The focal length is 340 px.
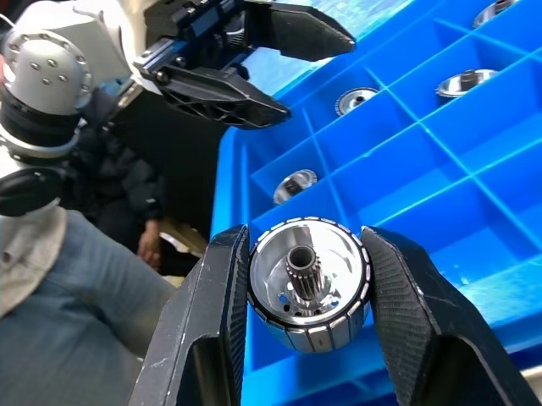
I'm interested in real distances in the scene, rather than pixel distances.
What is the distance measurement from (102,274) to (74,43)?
1.480ft

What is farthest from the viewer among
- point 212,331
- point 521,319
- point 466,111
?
point 466,111

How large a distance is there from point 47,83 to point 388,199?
0.772ft

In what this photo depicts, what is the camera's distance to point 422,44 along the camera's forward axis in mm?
223

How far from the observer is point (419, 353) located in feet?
0.211

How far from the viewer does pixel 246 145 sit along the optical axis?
0.816ft

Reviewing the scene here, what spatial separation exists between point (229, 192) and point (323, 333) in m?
0.130

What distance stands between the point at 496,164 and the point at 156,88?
0.526 feet

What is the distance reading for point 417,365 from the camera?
6.5 cm

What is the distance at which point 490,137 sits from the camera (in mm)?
169

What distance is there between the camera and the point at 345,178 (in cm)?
18.1

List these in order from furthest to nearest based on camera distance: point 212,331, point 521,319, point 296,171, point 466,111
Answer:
1. point 296,171
2. point 466,111
3. point 521,319
4. point 212,331

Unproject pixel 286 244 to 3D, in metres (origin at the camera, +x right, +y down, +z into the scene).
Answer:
(0.006, 0.013, 0.104)

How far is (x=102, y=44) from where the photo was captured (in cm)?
21.3

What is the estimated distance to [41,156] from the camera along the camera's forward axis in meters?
0.267

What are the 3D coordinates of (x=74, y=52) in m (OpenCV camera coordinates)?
(-0.126, -0.098, 0.216)

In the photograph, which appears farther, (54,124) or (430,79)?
(54,124)

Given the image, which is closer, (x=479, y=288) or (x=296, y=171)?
(x=479, y=288)

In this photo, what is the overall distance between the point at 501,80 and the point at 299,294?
5.67 inches

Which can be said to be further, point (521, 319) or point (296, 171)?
point (296, 171)

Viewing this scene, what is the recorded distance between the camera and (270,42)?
19.9cm

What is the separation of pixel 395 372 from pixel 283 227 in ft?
0.160

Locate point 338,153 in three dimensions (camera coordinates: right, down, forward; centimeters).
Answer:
(4.6, -3.2, 21.7)
